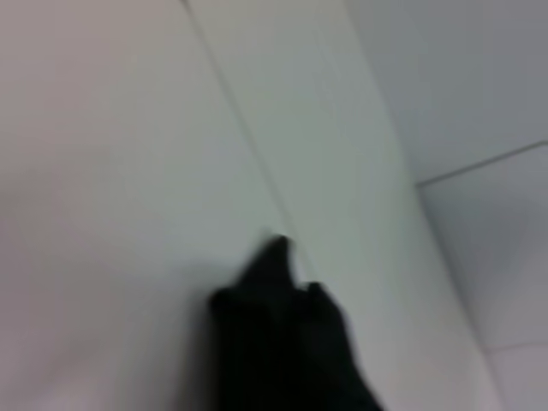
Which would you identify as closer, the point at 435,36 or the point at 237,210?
the point at 237,210

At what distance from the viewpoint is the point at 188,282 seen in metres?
0.247

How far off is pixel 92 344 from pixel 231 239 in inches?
4.79

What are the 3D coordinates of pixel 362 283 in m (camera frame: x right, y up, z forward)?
(0.088, -0.069, 0.483)

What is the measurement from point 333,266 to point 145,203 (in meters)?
0.228

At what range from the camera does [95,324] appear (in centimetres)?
18.9

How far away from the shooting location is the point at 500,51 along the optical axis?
823 mm

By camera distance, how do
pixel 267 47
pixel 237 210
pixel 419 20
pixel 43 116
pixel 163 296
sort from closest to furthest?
pixel 43 116 → pixel 163 296 → pixel 237 210 → pixel 267 47 → pixel 419 20

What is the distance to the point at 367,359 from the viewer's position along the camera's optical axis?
43.1 centimetres

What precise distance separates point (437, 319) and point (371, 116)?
30.3 cm

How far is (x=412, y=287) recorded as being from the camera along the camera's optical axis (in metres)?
0.652

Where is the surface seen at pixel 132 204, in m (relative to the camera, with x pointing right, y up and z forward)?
(-0.059, 0.002, 0.228)

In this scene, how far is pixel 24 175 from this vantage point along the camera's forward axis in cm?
18.1

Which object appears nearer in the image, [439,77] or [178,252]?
[178,252]

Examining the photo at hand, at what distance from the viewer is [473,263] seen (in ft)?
3.174

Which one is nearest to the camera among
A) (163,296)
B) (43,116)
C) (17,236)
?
(17,236)

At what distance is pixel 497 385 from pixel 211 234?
95.1 cm

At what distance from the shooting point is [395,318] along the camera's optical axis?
0.543 m

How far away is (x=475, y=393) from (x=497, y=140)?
1.336 ft

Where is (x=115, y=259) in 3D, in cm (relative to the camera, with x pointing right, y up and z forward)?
(-6.1, -2.0, 20.8)

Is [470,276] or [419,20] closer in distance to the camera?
[419,20]

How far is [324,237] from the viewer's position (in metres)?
0.431

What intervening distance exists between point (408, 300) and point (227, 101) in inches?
14.76
